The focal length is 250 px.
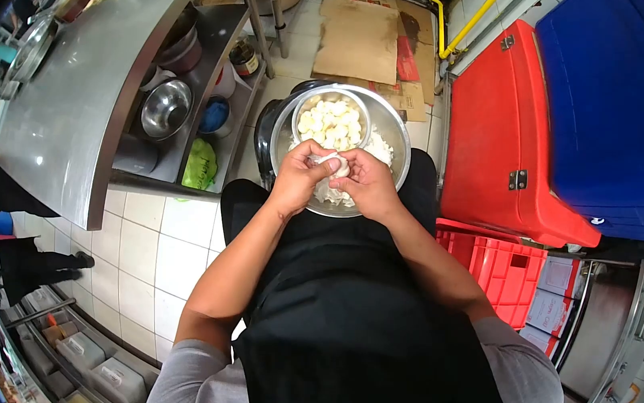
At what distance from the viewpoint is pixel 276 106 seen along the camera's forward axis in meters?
0.609

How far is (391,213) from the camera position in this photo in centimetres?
40.2

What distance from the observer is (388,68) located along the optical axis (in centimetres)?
112.0

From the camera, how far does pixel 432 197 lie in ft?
2.037

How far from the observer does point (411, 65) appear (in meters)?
1.128

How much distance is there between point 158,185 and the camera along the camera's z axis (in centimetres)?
47.1

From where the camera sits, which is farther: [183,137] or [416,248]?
[183,137]

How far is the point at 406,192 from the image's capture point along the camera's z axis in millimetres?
566

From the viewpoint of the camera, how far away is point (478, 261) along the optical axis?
24.07 inches

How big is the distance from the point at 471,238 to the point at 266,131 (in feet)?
2.234

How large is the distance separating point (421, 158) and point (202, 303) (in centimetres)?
60.4

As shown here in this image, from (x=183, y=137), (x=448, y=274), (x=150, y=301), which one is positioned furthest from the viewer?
(x=150, y=301)

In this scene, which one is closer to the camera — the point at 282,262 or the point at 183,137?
the point at 282,262

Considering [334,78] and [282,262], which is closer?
[282,262]

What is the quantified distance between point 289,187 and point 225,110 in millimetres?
619

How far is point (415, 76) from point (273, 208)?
114.6 centimetres

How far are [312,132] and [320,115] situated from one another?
0.046 meters

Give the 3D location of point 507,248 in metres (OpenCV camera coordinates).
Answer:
(0.570, 0.142, 0.591)

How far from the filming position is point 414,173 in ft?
1.930

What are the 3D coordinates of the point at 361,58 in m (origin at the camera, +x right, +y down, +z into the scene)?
(0.198, -0.741, 1.119)

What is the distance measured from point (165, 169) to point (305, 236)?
408 millimetres

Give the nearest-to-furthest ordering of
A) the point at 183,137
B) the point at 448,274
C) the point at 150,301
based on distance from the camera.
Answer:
the point at 448,274
the point at 183,137
the point at 150,301

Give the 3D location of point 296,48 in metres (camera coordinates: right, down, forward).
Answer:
(-0.140, -0.822, 1.141)
